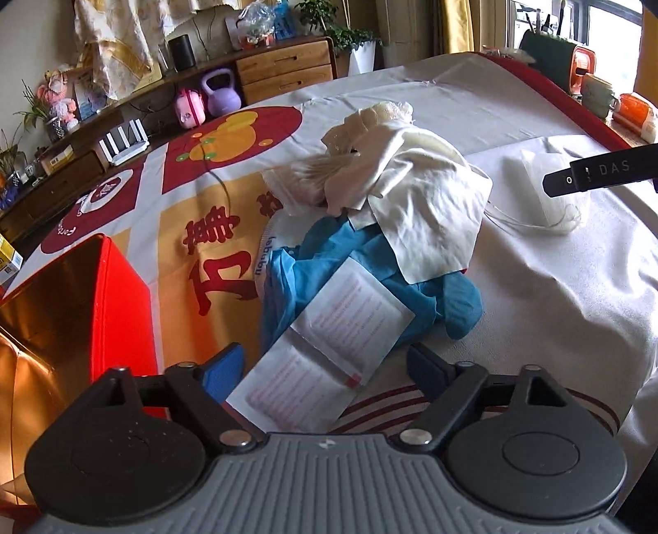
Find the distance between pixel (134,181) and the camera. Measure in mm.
Around 373 millimeters.
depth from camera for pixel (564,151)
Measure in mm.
The camera is 283 millimeters from pixel (564,151).
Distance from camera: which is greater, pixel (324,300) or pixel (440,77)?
Pixel (440,77) is further.
